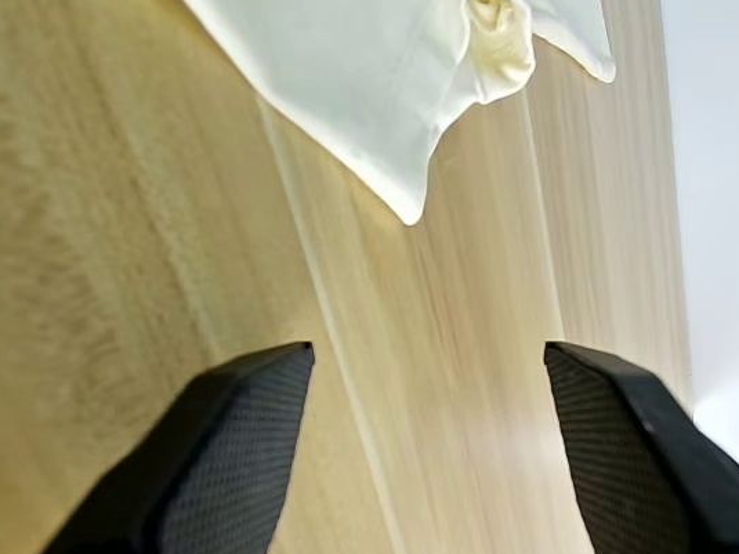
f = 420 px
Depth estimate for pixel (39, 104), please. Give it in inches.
3.7
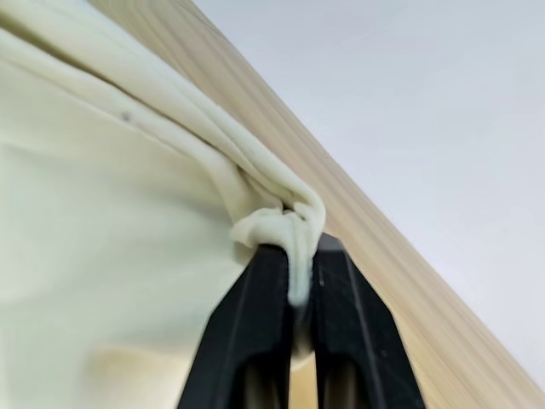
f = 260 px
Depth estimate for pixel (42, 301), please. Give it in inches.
5.5
